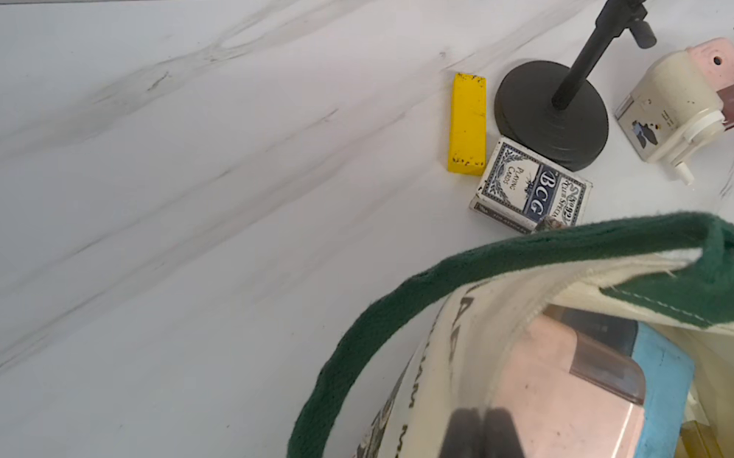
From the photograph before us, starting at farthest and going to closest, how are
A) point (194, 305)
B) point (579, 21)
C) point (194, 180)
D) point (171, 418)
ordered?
point (579, 21) > point (194, 180) > point (194, 305) > point (171, 418)

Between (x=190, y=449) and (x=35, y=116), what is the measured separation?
0.242 metres

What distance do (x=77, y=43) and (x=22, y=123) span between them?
0.232ft

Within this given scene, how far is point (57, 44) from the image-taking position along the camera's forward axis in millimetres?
427

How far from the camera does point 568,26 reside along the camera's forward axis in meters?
0.477

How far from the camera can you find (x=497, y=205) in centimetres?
37.5

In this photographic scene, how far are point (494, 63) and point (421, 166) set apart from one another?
0.435ft

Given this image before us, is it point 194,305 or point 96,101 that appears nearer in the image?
point 194,305

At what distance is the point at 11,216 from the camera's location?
37.7 centimetres

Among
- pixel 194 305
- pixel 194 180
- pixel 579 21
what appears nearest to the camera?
pixel 194 305

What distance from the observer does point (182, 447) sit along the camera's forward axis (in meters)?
0.333

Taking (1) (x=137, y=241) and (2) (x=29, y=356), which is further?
(1) (x=137, y=241)

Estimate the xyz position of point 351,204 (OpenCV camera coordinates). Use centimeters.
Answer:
(-0.8, -1.9, 39.0)

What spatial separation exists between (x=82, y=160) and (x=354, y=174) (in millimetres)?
181

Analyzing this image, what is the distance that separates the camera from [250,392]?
13.52 inches

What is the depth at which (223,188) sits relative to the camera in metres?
0.391

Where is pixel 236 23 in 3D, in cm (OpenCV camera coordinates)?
(-10.6, -16.6, 44.5)

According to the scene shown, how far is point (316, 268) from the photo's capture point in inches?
14.64

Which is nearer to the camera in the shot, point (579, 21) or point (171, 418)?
point (171, 418)

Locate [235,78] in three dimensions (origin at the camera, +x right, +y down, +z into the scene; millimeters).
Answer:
(-101, -116, 425)

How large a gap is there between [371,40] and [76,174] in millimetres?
239

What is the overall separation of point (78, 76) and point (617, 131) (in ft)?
1.473

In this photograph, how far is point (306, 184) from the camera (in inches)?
15.54
